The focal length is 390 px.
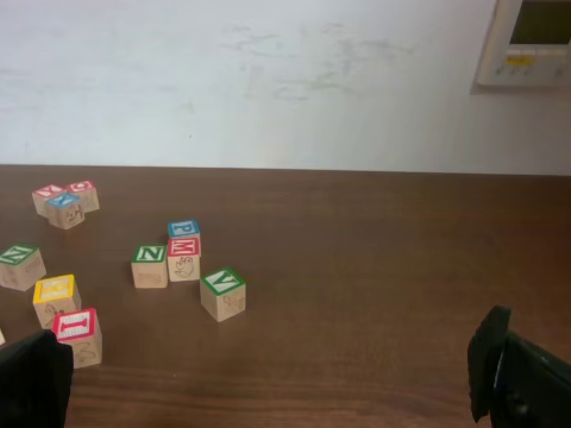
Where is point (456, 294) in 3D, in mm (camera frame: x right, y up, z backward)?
(165, -78, -391)

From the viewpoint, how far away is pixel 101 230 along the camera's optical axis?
0.443m

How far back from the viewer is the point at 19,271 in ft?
1.096

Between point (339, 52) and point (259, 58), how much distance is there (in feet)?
0.373

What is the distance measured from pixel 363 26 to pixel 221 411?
50.8 cm

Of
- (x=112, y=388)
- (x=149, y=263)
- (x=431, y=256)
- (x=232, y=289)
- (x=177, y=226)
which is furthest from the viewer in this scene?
(x=431, y=256)

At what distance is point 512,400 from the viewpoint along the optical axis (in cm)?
8.4

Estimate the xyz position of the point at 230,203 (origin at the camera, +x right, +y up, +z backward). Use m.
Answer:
(-0.076, 0.014, -0.522)

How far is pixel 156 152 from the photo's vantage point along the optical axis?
0.602m

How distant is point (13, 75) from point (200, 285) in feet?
1.488

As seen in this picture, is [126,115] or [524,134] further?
[524,134]

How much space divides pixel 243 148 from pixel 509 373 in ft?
1.837

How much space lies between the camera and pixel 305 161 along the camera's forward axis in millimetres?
636

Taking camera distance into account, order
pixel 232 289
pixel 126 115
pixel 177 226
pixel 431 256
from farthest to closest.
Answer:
pixel 126 115 → pixel 431 256 → pixel 177 226 → pixel 232 289

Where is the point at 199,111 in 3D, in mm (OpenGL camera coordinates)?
(-132, 156, -576)

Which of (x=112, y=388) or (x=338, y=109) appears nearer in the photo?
(x=112, y=388)

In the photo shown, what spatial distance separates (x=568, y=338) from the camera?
35.3 cm

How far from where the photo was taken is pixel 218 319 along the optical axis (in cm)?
32.9

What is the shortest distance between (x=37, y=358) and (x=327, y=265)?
1.165ft

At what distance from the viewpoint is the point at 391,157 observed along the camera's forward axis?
0.648m

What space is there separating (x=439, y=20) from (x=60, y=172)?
60.2 centimetres

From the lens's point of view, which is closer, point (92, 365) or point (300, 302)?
point (92, 365)

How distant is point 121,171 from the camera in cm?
59.1
